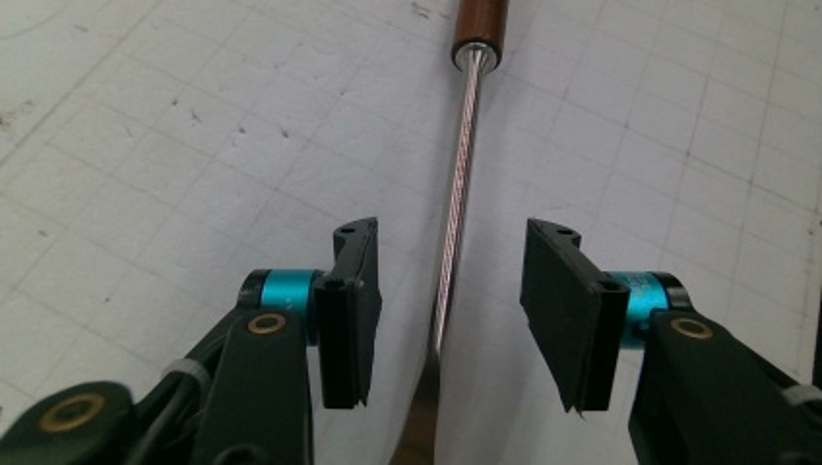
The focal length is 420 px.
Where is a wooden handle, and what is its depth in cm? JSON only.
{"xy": [487, 31], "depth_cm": 13.9}
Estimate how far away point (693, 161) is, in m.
0.149
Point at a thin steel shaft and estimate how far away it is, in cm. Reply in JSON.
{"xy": [477, 57], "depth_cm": 14.2}
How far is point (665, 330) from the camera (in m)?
0.066
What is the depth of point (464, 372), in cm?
11.9
